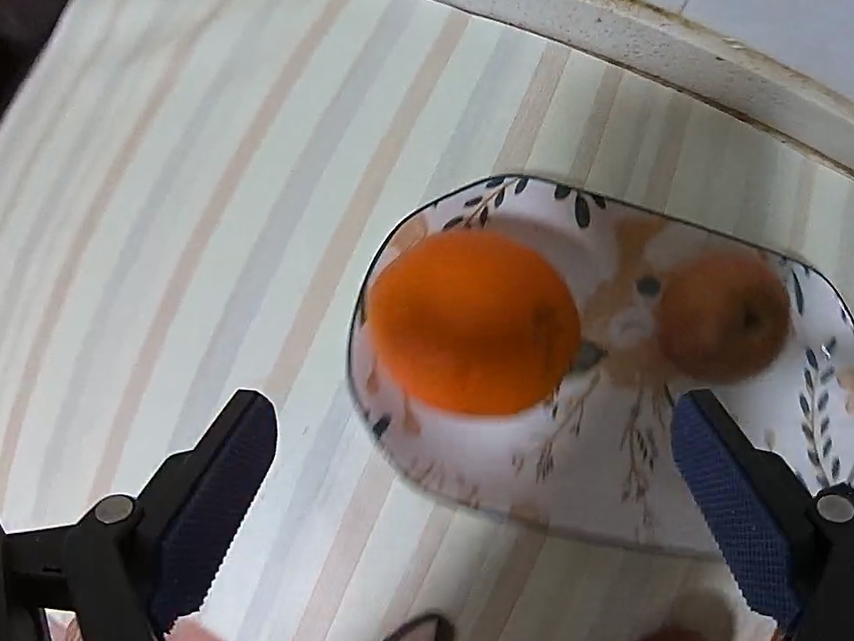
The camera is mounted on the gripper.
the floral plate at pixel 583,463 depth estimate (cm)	23.7
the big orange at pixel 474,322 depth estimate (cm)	18.9
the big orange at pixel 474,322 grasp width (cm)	7.2
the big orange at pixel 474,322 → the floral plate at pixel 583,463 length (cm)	10.3
